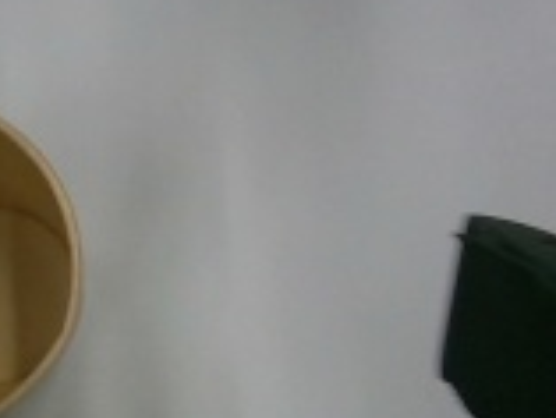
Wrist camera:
The spot at pixel (543, 54) is at a depth of 260 mm.
From the spot at pixel (543, 54) to the spot at pixel (161, 341) it is 148 mm.
The depth of the spot at pixel (324, 19) is 255 mm.
The depth of the spot at pixel (228, 139) is 244 mm.
